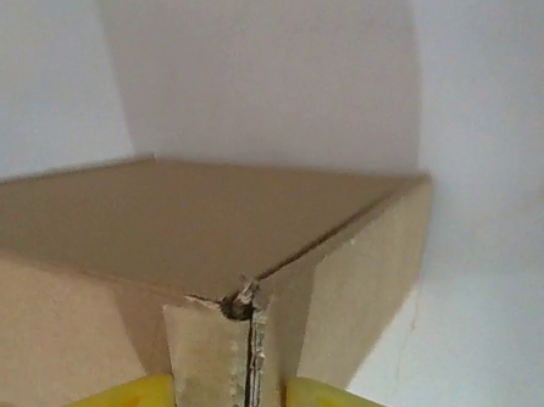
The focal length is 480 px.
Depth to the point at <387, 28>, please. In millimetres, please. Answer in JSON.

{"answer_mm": 227}

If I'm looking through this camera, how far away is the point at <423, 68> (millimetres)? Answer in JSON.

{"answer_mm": 220}

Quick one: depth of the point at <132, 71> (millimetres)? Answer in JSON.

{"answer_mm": 296}

